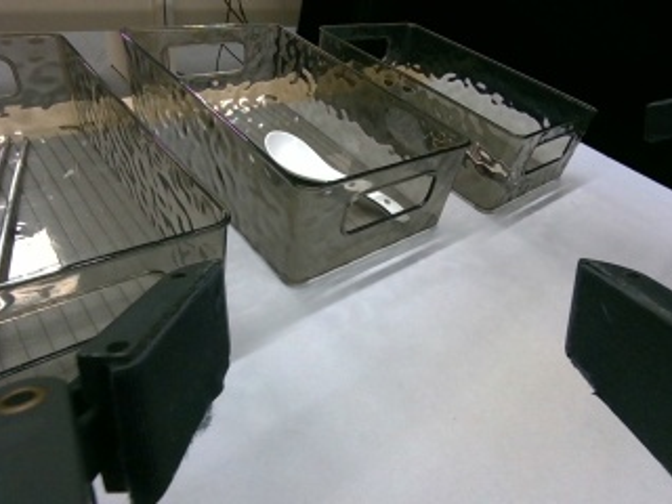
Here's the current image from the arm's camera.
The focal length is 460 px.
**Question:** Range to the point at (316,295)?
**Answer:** ~293 mm

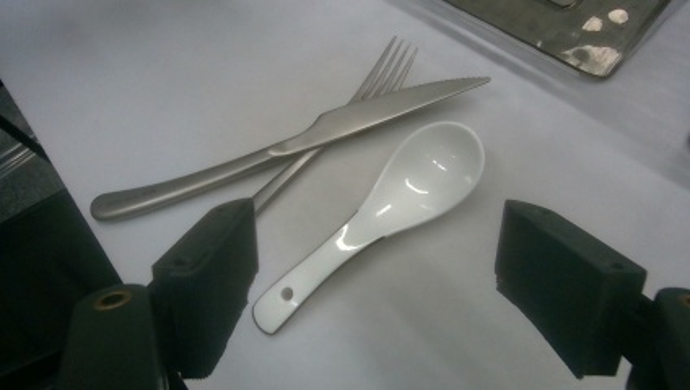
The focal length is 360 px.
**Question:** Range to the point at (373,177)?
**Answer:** ~191 mm

